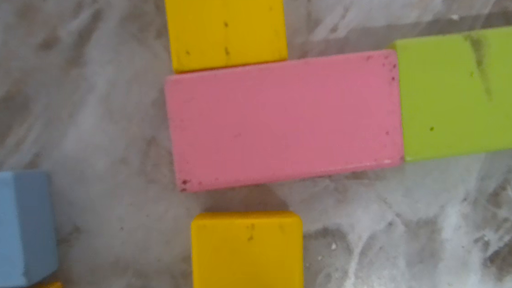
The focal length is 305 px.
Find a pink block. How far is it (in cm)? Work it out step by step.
Position in the image: (284, 120)
Endpoints: (170, 135), (399, 106)
Size in the image = √((399 − 170)² + (135 − 106)²) = 231 px
True size ≈ 5.9 cm
Distance = focal length × true size ÷ size in the image = 305 × 5.9 ÷ 231 = 7.8 cm
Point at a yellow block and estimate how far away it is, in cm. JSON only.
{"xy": [247, 277], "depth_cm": 8.0}
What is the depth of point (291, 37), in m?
0.091
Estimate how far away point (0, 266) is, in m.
0.078
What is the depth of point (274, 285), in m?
0.081
